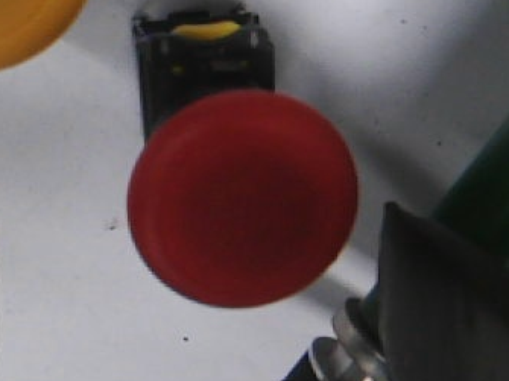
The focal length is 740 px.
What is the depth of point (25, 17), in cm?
10.7
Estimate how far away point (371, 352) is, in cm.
14.4
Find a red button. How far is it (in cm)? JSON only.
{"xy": [243, 182], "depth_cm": 12.0}
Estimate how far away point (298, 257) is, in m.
0.125
